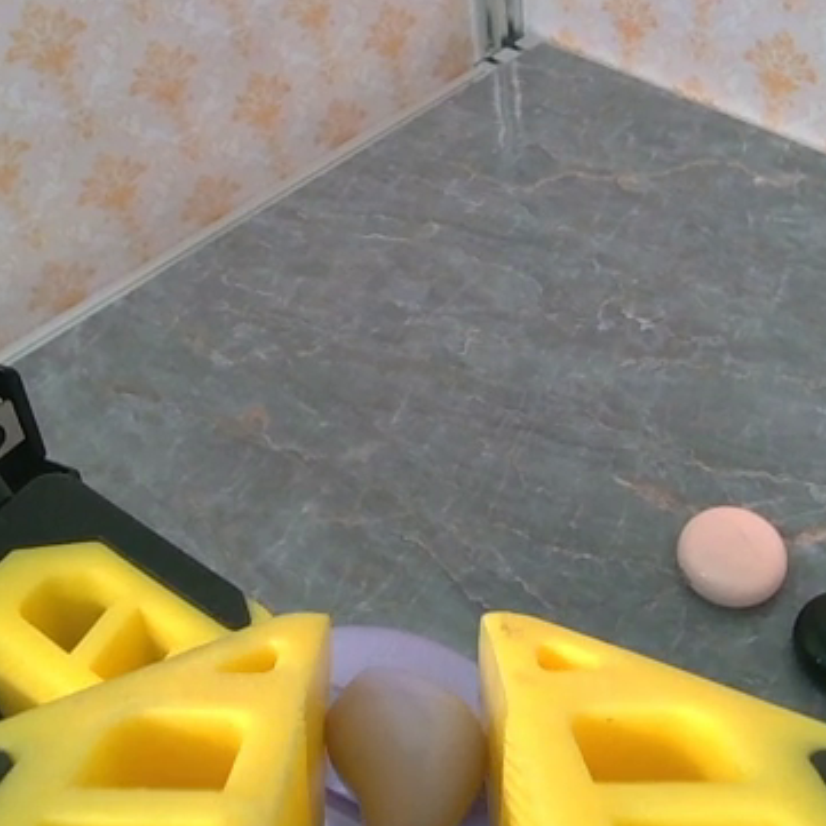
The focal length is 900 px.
1. Tell me: right or left, which way does the pink disc have to move to be centred across the width of the photo?
left
2. Is the pink disc thinner than 3 centimetres in width? Yes or no?
no
